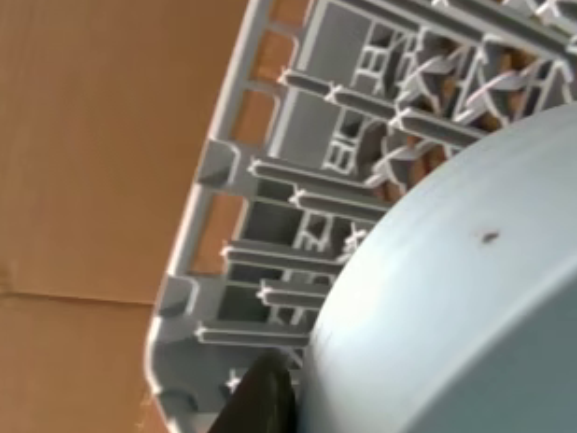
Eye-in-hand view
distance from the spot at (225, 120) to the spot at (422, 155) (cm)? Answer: roughly 12.6 centimeters
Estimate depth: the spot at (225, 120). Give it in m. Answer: 0.385 meters.
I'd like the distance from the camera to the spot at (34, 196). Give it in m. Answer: The depth is 0.539 meters.
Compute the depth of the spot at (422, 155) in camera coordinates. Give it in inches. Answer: Somewhere near 13.8 inches.
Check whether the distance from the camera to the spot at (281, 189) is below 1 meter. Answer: Yep.
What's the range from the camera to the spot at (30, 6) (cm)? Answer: Roughly 47.7 centimeters from the viewpoint.
